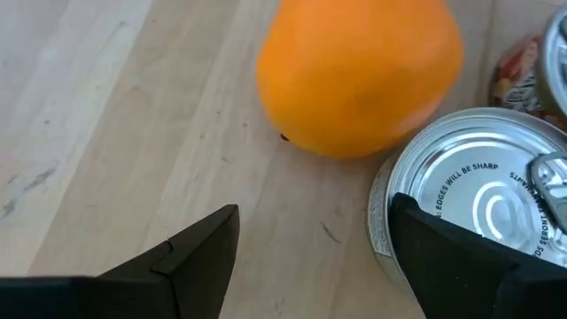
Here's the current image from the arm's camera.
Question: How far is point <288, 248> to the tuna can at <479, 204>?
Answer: About 7.7 cm apart.

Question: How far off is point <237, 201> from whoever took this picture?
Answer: 12.7 cm.

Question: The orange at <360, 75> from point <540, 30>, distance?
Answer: Somewhere around 11.2 cm.

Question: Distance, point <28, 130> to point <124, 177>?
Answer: roughly 5.2 cm

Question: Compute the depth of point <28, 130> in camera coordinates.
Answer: About 13.3 cm.

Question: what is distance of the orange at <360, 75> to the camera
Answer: Maybe 8.8 cm.

